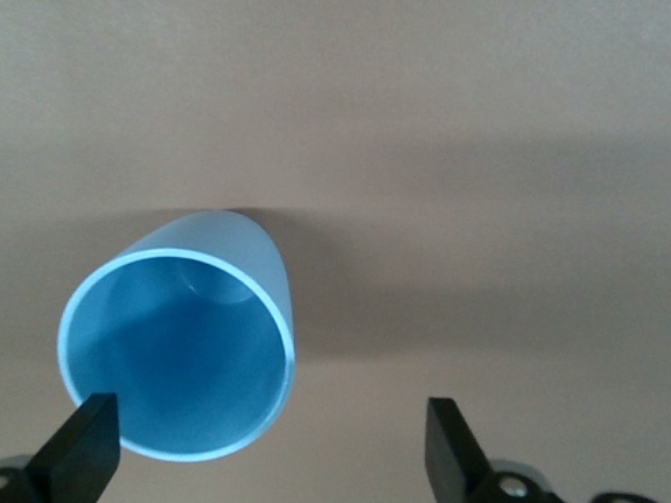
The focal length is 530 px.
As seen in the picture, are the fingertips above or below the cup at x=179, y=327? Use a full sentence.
In the picture, the fingertips are below the cup at x=179, y=327.

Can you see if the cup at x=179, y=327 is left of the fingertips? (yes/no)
Yes

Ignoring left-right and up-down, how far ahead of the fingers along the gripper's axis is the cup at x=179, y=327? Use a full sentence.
The gripper's remaining advance to be level with the cup at x=179, y=327 is 3.5 in.

